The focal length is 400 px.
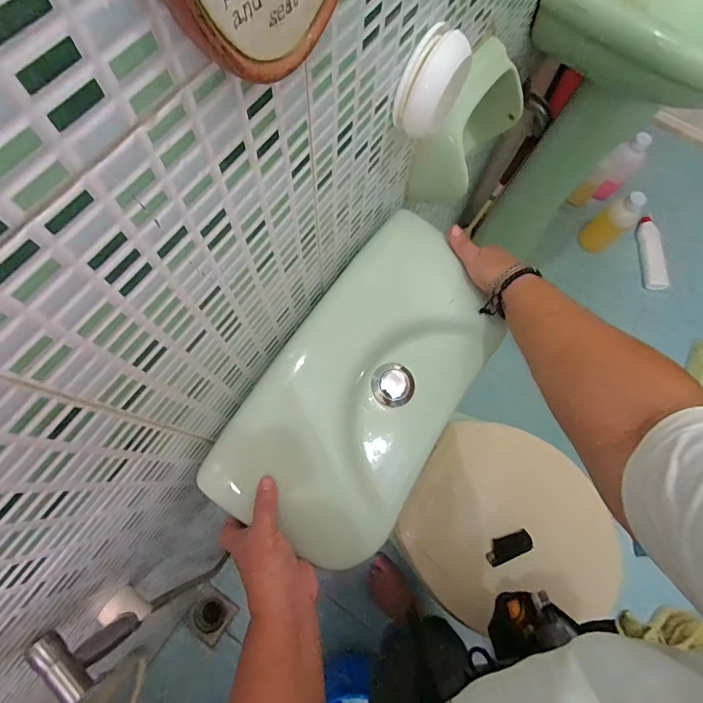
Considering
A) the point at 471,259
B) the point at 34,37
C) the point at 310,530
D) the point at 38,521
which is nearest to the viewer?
the point at 34,37

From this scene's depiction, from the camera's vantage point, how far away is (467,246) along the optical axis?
1.465ft

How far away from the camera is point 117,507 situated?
1.028 ft

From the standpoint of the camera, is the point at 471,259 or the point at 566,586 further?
the point at 566,586

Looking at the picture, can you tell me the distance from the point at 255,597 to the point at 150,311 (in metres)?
0.25

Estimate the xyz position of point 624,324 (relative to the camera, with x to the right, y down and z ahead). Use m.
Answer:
(0.944, -0.094, 1.386)

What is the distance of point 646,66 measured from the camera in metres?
0.57

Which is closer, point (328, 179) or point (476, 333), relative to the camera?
point (328, 179)

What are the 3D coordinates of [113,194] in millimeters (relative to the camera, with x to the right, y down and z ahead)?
(-90, -59, 151)

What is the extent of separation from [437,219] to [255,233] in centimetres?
99.7

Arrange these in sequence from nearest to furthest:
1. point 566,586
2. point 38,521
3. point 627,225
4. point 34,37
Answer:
point 34,37, point 38,521, point 566,586, point 627,225

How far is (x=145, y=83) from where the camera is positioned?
0.14m

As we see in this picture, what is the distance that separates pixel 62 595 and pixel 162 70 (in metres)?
0.38

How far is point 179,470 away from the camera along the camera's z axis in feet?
1.25

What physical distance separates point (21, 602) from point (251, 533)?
0.15 meters

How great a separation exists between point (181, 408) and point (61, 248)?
18.5cm

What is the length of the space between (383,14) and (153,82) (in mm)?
170

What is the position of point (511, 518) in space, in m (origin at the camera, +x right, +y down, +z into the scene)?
(0.291, 0.304, 0.730)

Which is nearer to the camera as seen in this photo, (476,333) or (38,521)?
(38,521)

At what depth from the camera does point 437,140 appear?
1.411 ft

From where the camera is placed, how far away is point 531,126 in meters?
0.90

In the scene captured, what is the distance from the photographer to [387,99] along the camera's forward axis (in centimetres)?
31.2

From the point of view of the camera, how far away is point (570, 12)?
55.4 cm
